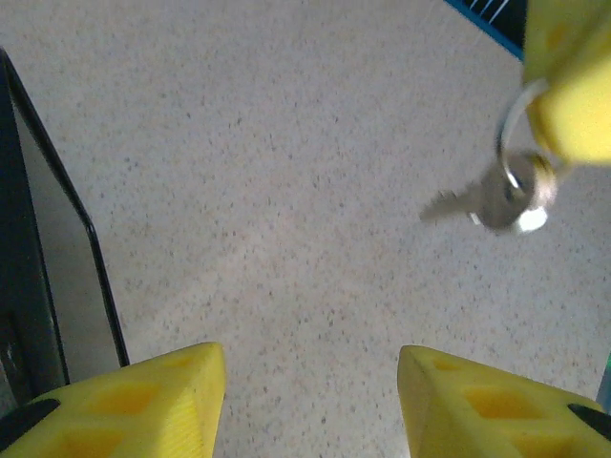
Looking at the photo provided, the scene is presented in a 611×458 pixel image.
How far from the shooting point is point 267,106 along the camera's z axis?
0.376 m

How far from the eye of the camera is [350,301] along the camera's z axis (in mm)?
314

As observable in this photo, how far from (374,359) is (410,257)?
0.101 meters

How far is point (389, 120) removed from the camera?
412 millimetres

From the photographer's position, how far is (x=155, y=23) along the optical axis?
38.4 centimetres

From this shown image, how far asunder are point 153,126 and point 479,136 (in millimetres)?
361

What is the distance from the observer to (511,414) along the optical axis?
0.068 meters

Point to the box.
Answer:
(38, 268)

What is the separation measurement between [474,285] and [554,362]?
0.099 m

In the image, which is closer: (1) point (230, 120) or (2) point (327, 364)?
(2) point (327, 364)

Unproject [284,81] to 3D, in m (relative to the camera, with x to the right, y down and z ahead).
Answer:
(-0.023, -0.157, 0.396)

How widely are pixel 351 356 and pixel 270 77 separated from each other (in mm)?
289

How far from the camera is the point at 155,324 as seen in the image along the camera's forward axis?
268mm

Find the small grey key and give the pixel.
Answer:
(457,202)

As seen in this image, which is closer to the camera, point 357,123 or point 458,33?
point 357,123

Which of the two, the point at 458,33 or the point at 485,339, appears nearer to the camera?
the point at 485,339

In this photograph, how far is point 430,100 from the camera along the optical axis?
0.443m

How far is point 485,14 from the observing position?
55.7 centimetres

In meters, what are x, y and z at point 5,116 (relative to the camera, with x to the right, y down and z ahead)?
(-0.100, -0.037, 0.123)
